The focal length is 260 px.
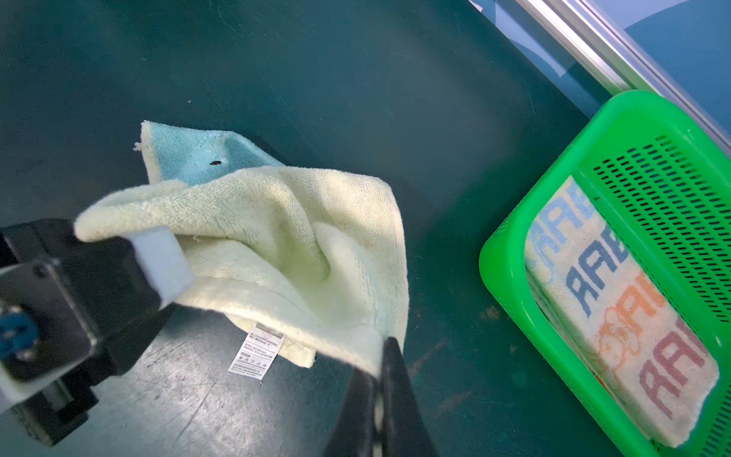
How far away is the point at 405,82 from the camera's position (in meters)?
0.309

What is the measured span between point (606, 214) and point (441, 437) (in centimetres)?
31.2

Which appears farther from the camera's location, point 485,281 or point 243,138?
point 485,281

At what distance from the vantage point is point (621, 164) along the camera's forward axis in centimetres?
29.4

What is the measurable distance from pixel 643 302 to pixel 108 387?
52.3 cm

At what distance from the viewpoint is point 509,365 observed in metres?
0.272

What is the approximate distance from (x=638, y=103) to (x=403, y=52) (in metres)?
0.244

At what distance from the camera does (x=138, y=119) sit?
9.72 inches

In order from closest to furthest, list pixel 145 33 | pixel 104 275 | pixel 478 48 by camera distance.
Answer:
pixel 104 275 < pixel 145 33 < pixel 478 48

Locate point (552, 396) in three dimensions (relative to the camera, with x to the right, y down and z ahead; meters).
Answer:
(0.198, 0.186, 0.274)

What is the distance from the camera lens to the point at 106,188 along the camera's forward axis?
0.759 ft

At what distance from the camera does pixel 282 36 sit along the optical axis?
0.290 meters

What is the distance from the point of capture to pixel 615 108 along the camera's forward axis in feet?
0.777

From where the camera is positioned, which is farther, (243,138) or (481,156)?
(481,156)

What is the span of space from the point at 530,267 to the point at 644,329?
14.7cm

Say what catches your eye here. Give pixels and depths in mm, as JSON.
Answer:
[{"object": "green basket", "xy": [514, 221], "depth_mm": 200}]

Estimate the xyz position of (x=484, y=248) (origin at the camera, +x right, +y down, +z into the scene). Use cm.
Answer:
(12.5, 3.6, 27.3)

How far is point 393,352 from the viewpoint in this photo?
0.280 ft
